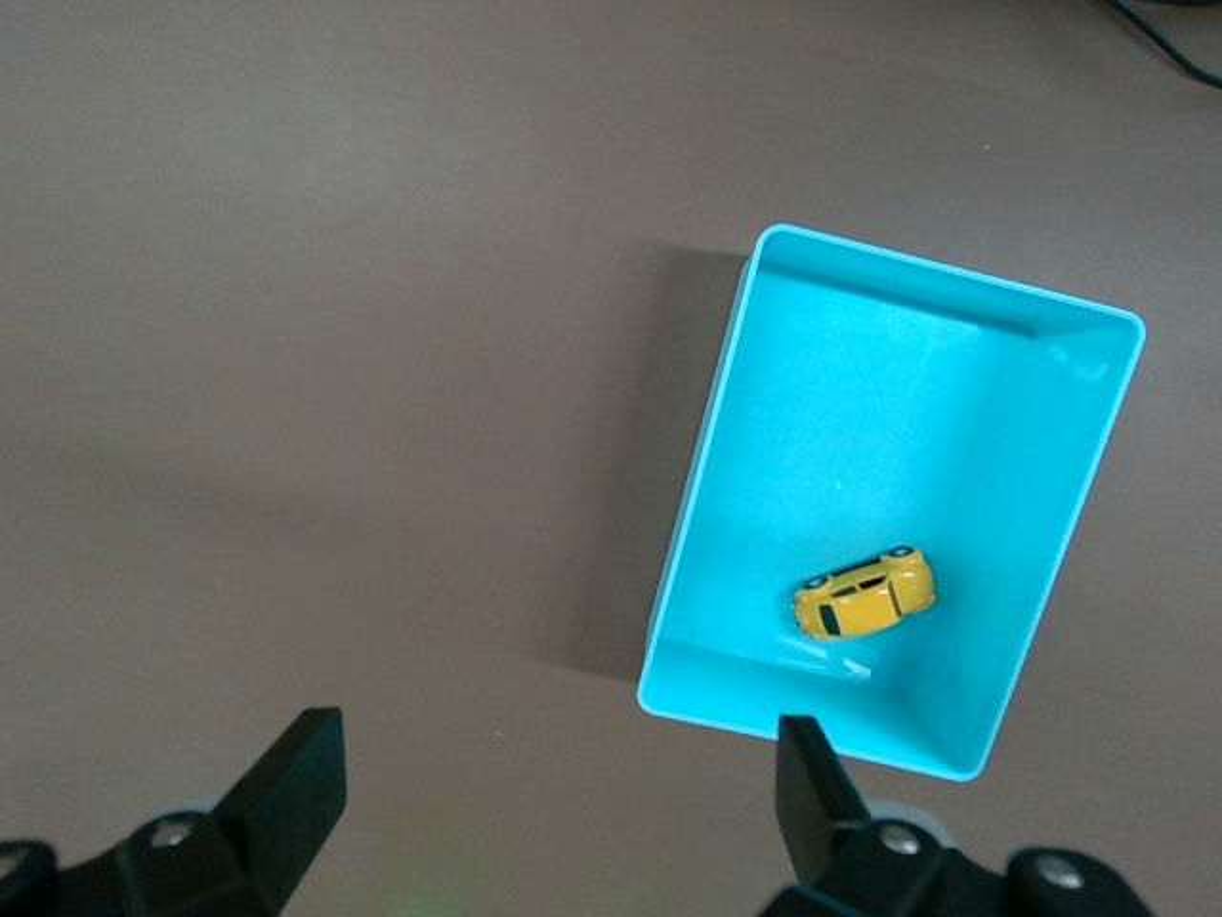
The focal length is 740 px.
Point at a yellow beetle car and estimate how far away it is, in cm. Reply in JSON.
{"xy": [867, 597], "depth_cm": 54.3}
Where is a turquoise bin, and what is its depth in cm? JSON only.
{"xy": [902, 400], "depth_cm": 55.7}
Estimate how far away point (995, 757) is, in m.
0.609
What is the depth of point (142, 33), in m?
0.515
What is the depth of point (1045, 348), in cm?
51.2
